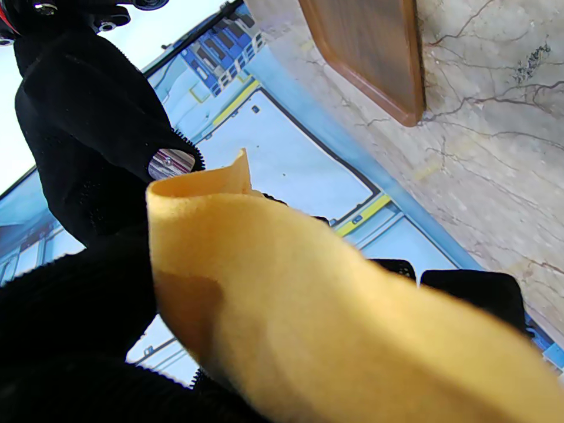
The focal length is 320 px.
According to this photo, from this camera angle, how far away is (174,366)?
0.533m

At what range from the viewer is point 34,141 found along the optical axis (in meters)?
0.156

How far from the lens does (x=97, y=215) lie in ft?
0.539

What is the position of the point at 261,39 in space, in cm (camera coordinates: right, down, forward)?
(-5.4, -48.7, 93.3)

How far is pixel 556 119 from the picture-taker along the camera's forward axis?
0.180m

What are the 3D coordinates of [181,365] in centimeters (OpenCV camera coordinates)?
(-16.4, 25.4, 53.1)

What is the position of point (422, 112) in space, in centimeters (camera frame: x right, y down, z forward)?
(13.9, -9.7, 31.0)

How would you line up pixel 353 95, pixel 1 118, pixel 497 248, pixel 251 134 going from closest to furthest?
1. pixel 497 248
2. pixel 353 95
3. pixel 251 134
4. pixel 1 118

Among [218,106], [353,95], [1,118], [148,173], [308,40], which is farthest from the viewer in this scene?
[1,118]

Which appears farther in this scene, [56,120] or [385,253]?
[385,253]

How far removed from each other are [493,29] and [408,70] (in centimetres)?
9.4

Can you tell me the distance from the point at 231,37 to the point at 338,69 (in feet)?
2.192

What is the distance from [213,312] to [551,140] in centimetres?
23.2

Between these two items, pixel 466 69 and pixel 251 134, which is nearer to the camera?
pixel 466 69

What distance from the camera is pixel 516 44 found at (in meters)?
0.176

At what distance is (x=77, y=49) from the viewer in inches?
6.29

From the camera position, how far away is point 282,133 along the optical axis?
776 mm

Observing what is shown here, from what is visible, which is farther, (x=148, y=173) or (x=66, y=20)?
(x=66, y=20)

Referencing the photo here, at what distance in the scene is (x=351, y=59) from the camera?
39.0 centimetres

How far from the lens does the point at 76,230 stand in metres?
0.166

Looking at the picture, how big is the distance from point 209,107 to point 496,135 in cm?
83.7

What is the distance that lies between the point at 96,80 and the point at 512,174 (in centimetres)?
29.1

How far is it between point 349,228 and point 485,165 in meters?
0.302
